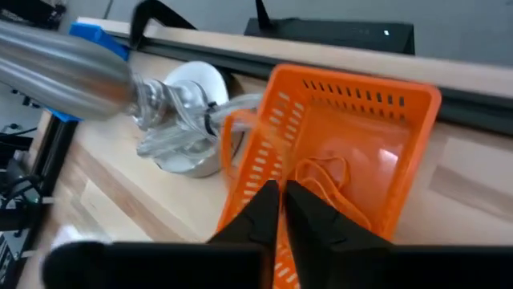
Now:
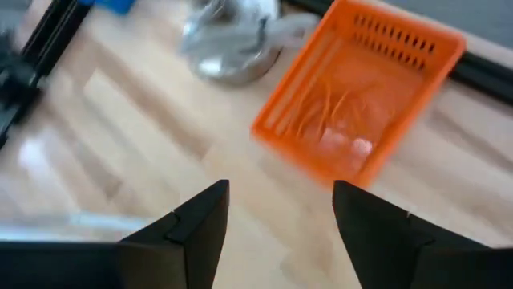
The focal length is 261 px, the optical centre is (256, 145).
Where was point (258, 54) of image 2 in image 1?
[214, 146]
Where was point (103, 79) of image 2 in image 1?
[95, 188]
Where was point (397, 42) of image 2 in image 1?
[363, 100]
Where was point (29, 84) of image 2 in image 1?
[36, 203]
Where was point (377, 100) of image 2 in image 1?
[363, 167]
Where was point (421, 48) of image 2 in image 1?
[391, 103]
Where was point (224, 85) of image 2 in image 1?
[199, 176]
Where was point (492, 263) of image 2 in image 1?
on the gripper
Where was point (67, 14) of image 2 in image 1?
[59, 131]
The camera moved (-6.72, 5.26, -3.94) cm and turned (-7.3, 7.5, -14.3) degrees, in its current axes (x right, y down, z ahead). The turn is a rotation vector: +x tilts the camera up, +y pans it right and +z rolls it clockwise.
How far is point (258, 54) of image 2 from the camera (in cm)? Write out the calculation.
Match in image 1: (214, 146)
Lens distortion: small
With the camera's turn undone = (214, 146) rotated by (7.3, -7.5, 14.3) degrees = (183, 97)
Disparity in x = 183 − 258 = -75 px
Pixels from centre = 183 − 256 = -73 px
Depth = (focal length × move right − pixels from centre × move ahead) / disparity = (261 × (-6.72) − (-73) × (-3.94)) / (-75) = (-1753.92 − 287.62) / (-75) = -2041.54 / (-75) = 27.2 cm
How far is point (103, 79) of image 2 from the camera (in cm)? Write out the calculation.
Match in image 1: (95, 188)
Lens distortion: small
With the camera's turn undone = (95, 188) rotated by (7.3, -7.5, 14.3) degrees = (42, 108)
Disparity in x = 42 − 103 = -61 px
Pixels from centre = 42 − 256 = -214 px
Depth = (focal length × move right − pixels from centre × move ahead) / disparity = (261 × (-6.72) − (-214) × (-3.94)) / (-61) = (-1753.92 − 843.16) / (-61) = -2597.08 / (-61) = 42.6 cm
